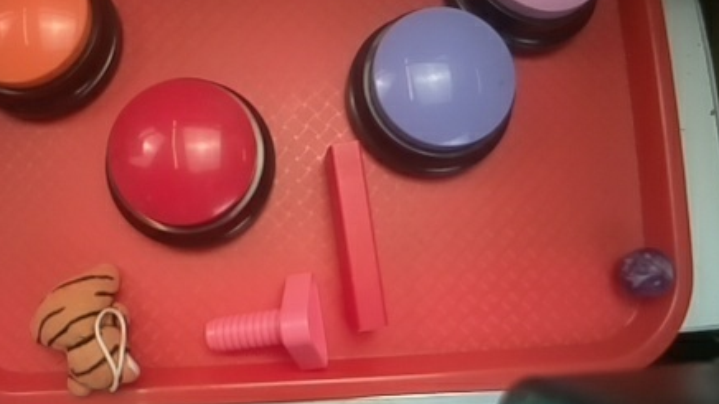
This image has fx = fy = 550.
If tape were laid horizontally from the left edge of the picture, which would it reach using less tape, the purple ball or the red block at (355, 233)?
The red block

If this photo were mirrored left to right, would the red button at (187, 155) end up on the right half?
Yes

If you scatter-plot the objects' pixel coordinates on matplotlib's default y-up axes without inverting them, which of the purple ball or the lavender-blue button at (436, 78) is plotted lower?
The lavender-blue button

As a shutter curtain closes across the frame starting from the left, which is hidden last, the purple ball or the small pink toy bolt at (271, 327)?
The purple ball

If I'm facing the camera, should I look to my left or right of the plush tiger to find the small pink toy bolt at (271, 327)?
Left

For an observer opposite the camera and looking at it, does the lavender-blue button at (436, 78) appear to the right of the orange button at (28, 20)?
No

